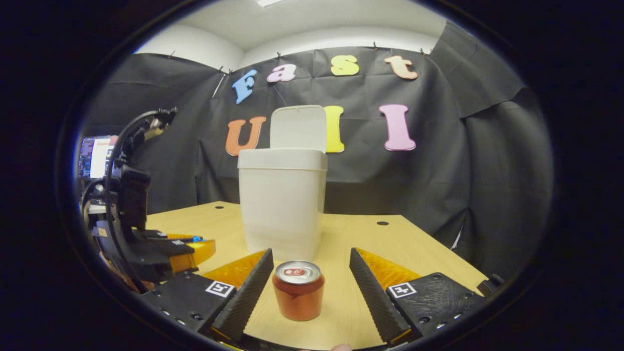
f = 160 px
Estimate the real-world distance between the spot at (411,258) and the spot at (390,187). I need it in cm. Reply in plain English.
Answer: Approximately 49.4 centimetres.
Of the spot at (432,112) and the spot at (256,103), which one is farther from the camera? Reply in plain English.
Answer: The spot at (256,103) is further.
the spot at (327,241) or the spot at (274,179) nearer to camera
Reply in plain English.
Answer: That would be the spot at (274,179).
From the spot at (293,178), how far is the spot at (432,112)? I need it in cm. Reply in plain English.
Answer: Somewhere around 88.9 centimetres.
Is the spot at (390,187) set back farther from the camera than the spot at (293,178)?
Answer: Yes
